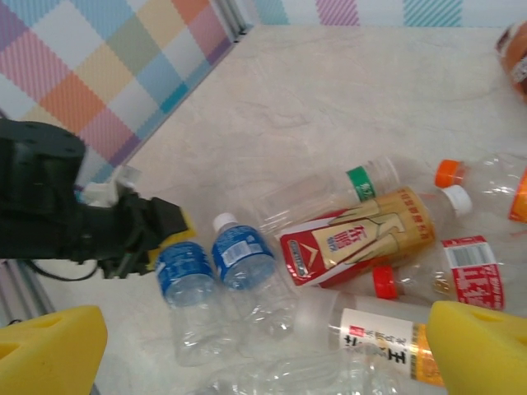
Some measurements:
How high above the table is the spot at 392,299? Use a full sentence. Relative to the table, the height of the spot at 392,299 is 3.2 centimeters.
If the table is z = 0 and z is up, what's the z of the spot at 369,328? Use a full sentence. The spot at 369,328 is 5.7 centimeters above the table.
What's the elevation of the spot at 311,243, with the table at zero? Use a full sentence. Relative to the table, the height of the spot at 311,243 is 6.3 centimeters.
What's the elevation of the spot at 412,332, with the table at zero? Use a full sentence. Relative to the table, the height of the spot at 412,332 is 5.8 centimeters.
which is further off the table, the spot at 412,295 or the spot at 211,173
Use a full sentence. The one that's higher is the spot at 412,295.
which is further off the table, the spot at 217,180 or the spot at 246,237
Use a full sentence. The one that's higher is the spot at 246,237.
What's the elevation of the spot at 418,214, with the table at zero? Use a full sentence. Relative to the table, the height of the spot at 418,214 is 6.1 centimeters.
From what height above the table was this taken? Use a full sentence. The camera is 33.9 centimeters above the table.
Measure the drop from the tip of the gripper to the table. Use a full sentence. To bring its tips level with the table, the hand must descend 25.1 centimeters.
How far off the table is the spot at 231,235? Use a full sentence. Relative to the table, the height of the spot at 231,235 is 6.0 centimeters.
